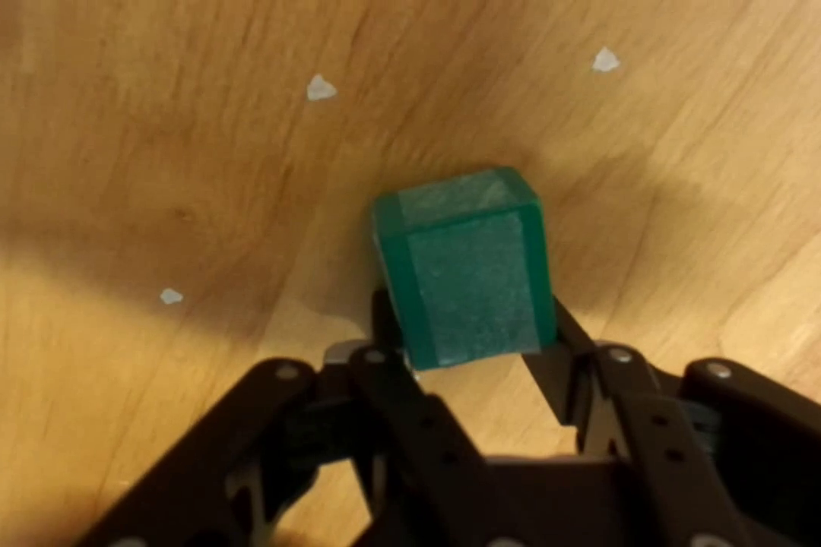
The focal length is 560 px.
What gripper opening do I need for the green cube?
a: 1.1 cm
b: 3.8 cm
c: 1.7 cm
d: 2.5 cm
b: 3.8 cm
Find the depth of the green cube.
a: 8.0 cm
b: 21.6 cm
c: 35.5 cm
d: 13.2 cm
d: 13.2 cm
